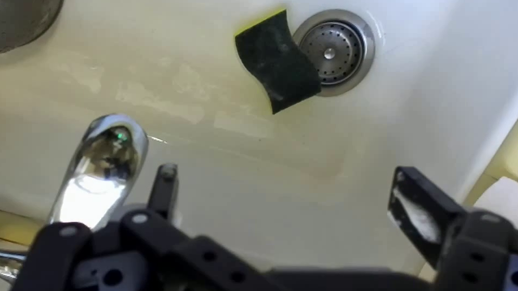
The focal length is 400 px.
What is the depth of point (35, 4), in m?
0.434
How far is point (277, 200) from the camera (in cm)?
55.3
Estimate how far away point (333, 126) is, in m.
0.548
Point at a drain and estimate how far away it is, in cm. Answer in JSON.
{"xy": [336, 50], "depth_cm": 51.6}
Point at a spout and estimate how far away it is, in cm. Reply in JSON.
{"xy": [105, 164], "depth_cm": 16.5}
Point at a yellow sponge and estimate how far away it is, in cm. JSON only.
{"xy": [279, 64], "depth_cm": 51.9}
